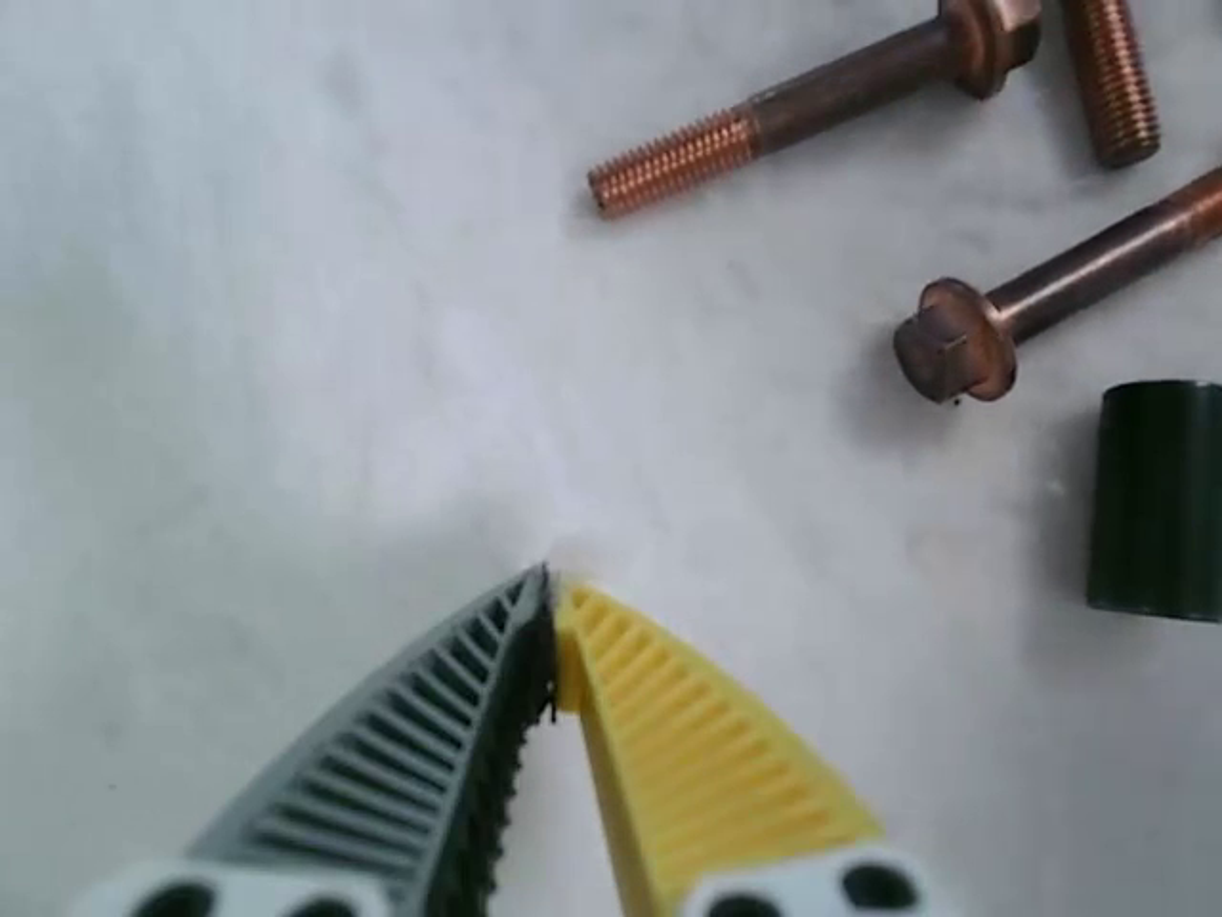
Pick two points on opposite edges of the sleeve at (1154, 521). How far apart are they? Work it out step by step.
Actual size ≈ 3.3 cm
Edge pixels: (1154, 381), (1154, 616)
Apparent size = 616 − 381 = 235 px
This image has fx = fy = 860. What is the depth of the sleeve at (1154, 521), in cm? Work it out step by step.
Distance from the camera = focal length × actual size / apparent size = 860 × 3.3 / 235 = 12.1 cm
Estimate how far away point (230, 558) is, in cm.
13.9
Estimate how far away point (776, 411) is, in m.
0.14
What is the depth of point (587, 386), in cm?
13.9
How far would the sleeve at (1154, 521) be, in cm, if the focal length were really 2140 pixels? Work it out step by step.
Distance from the camera = focal length × actual size / apparent size = 2140 × 3.3 / 235 = 30.1 cm
